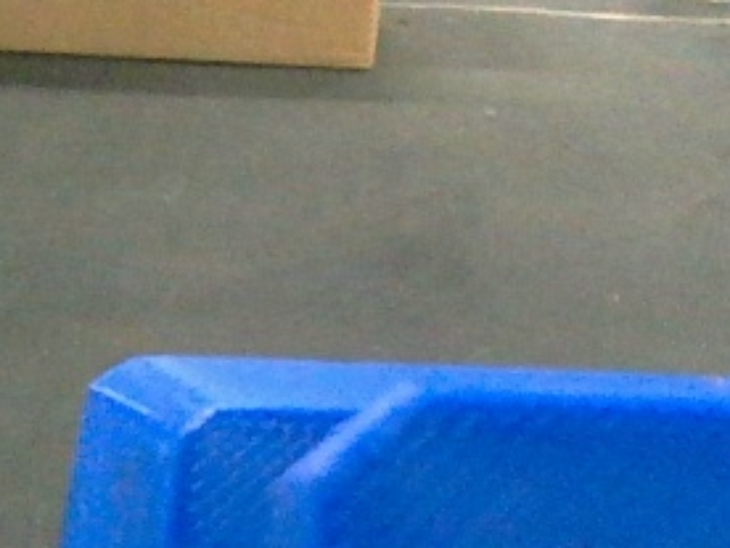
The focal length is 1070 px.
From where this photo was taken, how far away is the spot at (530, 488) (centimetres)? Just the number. 7.1
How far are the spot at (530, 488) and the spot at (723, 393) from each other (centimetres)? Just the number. 1.6
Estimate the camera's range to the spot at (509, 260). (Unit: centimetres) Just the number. 75.0
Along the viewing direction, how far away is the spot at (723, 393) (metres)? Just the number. 0.075
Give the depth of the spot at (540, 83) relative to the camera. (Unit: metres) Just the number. 1.191
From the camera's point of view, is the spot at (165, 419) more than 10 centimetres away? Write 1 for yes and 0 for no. 0
